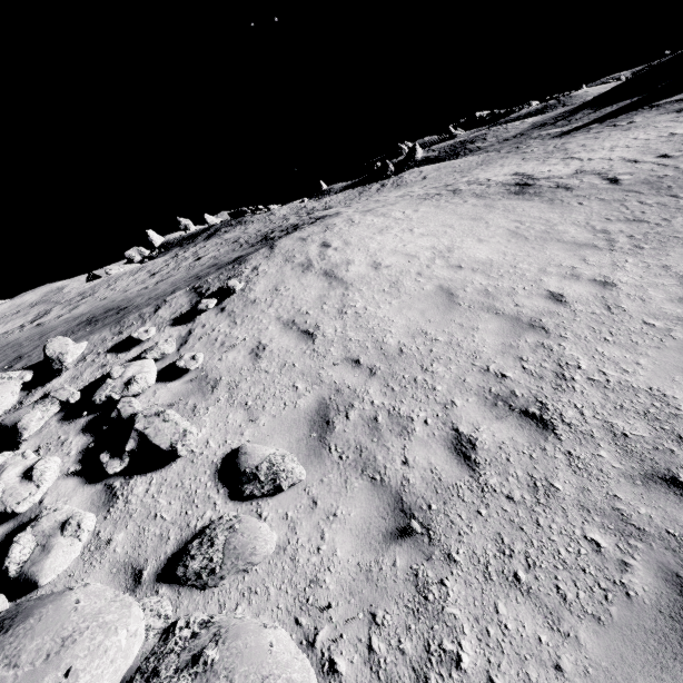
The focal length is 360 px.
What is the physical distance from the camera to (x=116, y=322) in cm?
954

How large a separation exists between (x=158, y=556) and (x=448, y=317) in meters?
5.86

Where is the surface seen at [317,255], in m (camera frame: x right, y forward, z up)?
(-0.73, 10.69, 2.59)

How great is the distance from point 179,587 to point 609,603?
412cm

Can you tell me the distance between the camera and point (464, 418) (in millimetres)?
4910

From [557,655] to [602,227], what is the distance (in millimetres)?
10155

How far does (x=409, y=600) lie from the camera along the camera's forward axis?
338 cm

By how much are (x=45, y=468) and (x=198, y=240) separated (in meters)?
38.3

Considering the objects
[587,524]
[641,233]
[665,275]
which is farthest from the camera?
[641,233]

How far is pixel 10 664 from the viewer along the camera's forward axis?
3.14m

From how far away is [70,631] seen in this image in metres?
3.30

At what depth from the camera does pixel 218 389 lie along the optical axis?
20.7 ft

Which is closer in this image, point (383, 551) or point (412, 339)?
point (383, 551)

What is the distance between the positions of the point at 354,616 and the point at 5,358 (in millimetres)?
13360

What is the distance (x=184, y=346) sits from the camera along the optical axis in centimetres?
771

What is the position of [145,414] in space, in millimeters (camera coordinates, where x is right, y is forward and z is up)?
(-3112, 5594, -1151)

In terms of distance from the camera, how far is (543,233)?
990 cm

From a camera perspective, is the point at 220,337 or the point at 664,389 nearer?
the point at 664,389

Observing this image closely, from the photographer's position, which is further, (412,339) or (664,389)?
(412,339)

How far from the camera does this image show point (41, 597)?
3.73 meters

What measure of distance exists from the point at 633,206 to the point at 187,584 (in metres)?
13.7

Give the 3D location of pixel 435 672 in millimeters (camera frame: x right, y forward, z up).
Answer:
(778, 2951, -2750)

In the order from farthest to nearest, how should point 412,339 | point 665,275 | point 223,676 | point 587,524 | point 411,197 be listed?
1. point 411,197
2. point 665,275
3. point 412,339
4. point 587,524
5. point 223,676
